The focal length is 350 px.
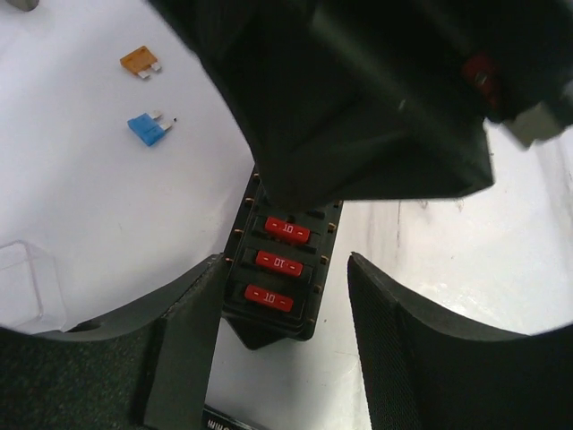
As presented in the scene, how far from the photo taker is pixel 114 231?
0.576 feet

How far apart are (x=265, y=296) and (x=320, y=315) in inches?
1.63

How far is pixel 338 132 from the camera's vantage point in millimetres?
87

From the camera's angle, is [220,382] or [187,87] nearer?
[220,382]

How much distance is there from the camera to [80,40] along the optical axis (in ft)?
0.71

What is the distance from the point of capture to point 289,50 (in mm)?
75

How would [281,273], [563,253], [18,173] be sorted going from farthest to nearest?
1. [563,253]
2. [18,173]
3. [281,273]

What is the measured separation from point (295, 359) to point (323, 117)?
0.393 ft

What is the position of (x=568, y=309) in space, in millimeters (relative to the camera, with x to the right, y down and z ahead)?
(158, 52, 194)

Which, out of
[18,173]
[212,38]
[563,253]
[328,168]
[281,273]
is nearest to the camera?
[212,38]

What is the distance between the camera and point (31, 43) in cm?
21.1

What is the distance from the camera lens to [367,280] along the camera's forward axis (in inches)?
4.52

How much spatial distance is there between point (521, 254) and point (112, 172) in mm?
236

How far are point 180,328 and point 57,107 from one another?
0.17 meters

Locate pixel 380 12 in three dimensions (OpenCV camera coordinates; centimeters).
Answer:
(1.6, -3.4, 5.9)

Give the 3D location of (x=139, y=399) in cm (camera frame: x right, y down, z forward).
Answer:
(-2.9, 3.6, 6.8)

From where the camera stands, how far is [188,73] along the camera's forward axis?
21.9 cm

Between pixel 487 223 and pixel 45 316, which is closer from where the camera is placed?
pixel 45 316

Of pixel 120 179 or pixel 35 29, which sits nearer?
pixel 120 179

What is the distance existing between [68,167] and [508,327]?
25.0cm

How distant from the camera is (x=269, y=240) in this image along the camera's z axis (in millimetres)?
156

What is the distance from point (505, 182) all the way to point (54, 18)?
12.02 inches

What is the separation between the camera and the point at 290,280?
0.15m
